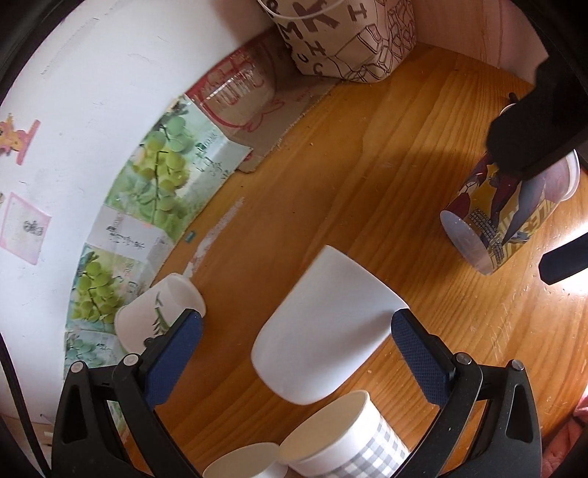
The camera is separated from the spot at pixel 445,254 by 14 cm.
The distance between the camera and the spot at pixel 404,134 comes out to 19 cm.
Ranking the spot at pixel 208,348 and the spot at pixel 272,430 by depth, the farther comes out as the spot at pixel 208,348.
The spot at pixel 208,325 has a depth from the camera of 20 cm.
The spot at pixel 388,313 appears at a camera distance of 11 cm.
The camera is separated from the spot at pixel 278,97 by 27 cm.
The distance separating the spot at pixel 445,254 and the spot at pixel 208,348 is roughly 23 cm.
